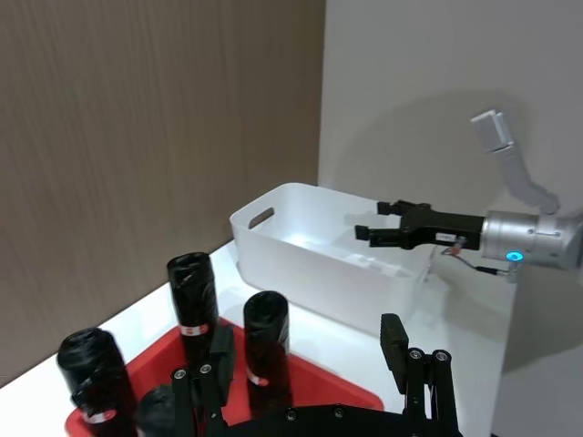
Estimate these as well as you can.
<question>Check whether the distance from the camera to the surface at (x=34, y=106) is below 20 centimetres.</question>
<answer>no</answer>
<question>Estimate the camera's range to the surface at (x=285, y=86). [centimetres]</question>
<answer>74.2 centimetres</answer>
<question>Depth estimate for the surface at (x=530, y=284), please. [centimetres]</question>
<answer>74.2 centimetres</answer>
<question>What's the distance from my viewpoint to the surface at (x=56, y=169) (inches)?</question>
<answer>16.4 inches</answer>
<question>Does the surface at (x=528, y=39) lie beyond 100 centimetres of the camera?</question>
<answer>no</answer>
